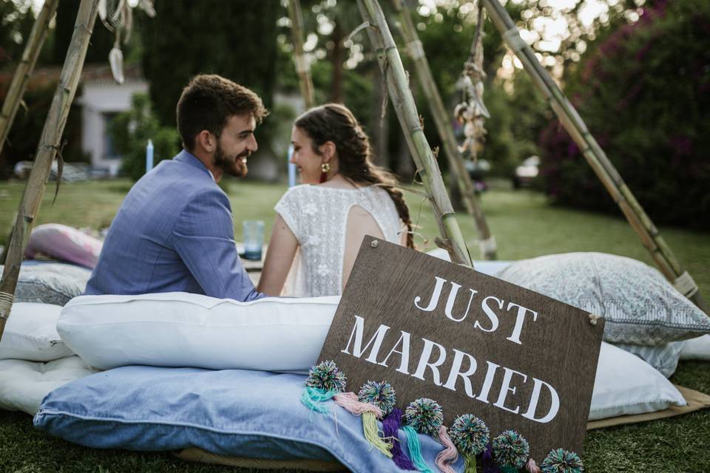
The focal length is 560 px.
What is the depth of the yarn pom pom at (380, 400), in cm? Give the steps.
Opposite edges: (363, 384), (395, 406)
Real span ~ 11.8 cm
Apparent span = sqrt((395 - 363)**2 + (406 - 384)**2) = 39 px
Distance = focal length * real span / apparent span = 560 * 11.8 / 39 = 169.4 cm
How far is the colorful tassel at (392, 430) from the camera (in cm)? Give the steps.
Opposite edges: (395, 407), (411, 470)
Real span ~ 18.8 cm
Apparent span = sqrt((411 - 395)**2 + (470 - 407)**2) = 65 px
Distance = focal length * real span / apparent span = 560 * 18.8 / 65 = 162.0 cm
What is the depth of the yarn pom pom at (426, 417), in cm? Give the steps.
Opposite edges: (404, 417), (443, 417)
Real span ~ 11.8 cm
Apparent span = 443 - 404 = 39 px
Distance = focal length * real span / apparent span = 560 * 11.8 / 39 = 169.4 cm
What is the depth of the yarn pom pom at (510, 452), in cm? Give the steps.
Opposite edges: (511, 429), (511, 468)
Real span ~ 11.4 cm
Apparent span = 468 - 429 = 39 px
Distance = focal length * real span / apparent span = 560 * 11.4 / 39 = 163.7 cm
